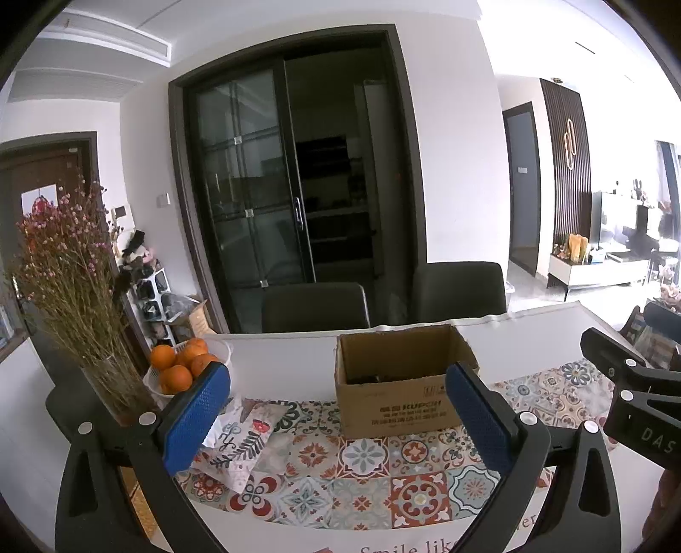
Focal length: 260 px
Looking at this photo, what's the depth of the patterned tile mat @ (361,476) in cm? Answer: roughly 35.8 cm
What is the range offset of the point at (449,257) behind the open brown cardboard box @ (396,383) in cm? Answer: roughly 114.2 cm
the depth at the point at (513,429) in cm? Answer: roughly 6.1 cm
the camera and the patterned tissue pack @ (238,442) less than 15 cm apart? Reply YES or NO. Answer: NO
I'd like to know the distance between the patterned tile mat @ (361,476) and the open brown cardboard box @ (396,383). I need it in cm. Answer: roughly 18.2 cm
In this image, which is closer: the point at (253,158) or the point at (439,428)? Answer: the point at (439,428)
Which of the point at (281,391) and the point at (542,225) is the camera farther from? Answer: the point at (542,225)
